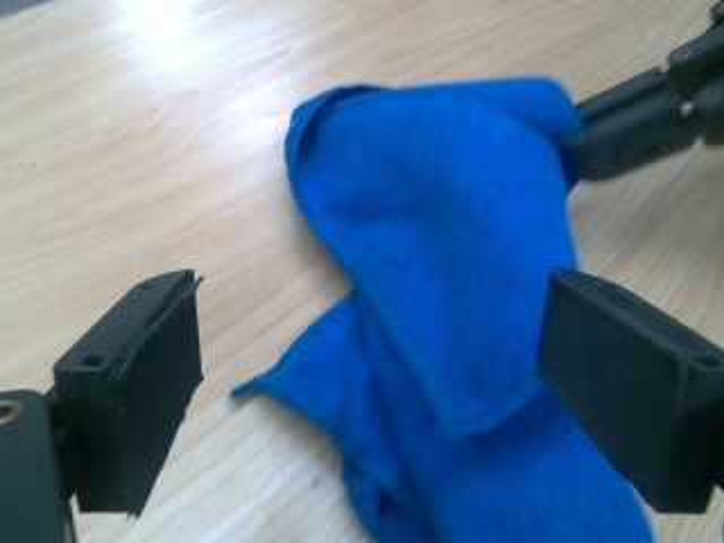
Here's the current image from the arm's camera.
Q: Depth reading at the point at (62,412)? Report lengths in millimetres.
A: Looks like 62 mm.
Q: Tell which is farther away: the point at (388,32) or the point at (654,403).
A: The point at (388,32) is further away.
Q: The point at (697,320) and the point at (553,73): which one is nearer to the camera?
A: I'd say the point at (697,320).
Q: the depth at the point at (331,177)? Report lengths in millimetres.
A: I'd say 211 mm.
